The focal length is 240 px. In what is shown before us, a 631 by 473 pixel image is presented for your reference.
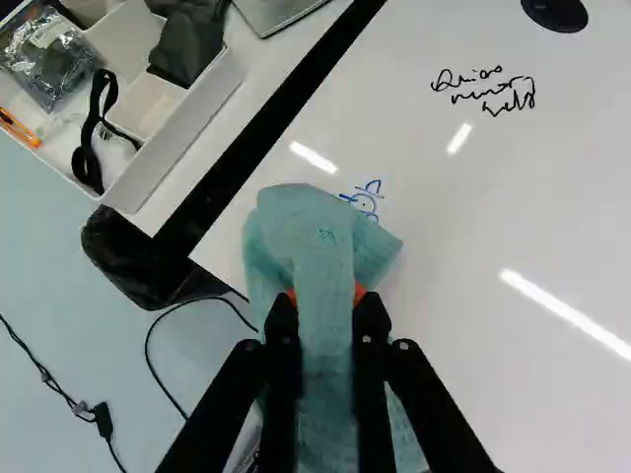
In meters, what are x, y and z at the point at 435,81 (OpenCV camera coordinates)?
(0.124, -0.185, 0.260)

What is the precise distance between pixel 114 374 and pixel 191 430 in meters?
1.271

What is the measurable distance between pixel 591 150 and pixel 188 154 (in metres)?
0.462

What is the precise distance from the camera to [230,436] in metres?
0.100

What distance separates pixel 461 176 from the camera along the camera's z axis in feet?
0.764

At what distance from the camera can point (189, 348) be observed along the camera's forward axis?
958mm

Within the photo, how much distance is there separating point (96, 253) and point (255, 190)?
2.325 feet

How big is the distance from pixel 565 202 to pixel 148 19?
0.513m

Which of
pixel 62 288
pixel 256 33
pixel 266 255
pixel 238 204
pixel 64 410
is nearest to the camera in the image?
pixel 266 255

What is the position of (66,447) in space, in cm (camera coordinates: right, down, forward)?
(-105.3, 82.3, 88.7)

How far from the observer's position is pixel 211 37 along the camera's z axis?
10.71 inches

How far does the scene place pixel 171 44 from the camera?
0.270 meters

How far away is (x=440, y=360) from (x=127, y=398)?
1266 millimetres

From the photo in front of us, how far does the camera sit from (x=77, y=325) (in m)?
0.991

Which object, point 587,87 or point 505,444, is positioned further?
point 587,87

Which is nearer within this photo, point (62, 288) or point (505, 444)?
point (505, 444)

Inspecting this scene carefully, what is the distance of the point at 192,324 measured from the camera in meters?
0.977

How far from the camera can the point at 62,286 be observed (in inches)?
40.52

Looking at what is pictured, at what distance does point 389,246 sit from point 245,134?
247mm

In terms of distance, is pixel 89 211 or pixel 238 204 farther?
pixel 89 211

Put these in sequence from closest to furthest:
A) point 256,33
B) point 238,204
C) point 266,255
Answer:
point 266,255 → point 238,204 → point 256,33

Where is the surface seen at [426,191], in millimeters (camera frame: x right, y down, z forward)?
(100, -54, 230)

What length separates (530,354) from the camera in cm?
19.3
